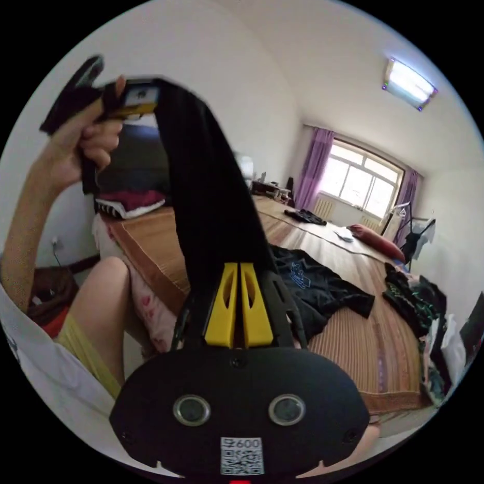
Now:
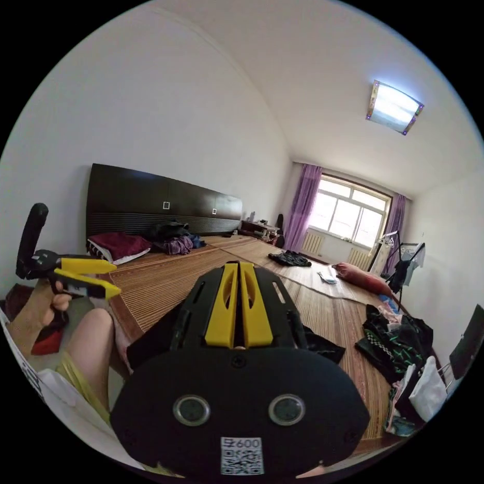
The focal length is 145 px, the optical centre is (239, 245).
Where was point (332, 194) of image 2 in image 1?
[344, 160]
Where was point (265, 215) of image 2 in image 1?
[276, 177]
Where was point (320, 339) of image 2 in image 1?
[350, 286]
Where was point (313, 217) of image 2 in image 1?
[324, 183]
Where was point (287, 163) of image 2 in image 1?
[297, 125]
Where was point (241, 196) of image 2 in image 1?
[252, 156]
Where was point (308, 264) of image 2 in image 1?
[324, 223]
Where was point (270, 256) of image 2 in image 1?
[286, 212]
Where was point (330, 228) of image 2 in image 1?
[341, 195]
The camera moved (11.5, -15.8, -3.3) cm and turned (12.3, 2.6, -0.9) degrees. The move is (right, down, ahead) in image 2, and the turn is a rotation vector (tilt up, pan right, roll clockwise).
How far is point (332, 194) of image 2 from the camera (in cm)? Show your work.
In image 1: (344, 160)
Lens distortion: too large to triangulate
Estimated depth ~ 461.7 cm
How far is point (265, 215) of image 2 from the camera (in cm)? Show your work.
In image 1: (276, 177)
Lens distortion: too large to triangulate
Estimated depth ~ 428.2 cm
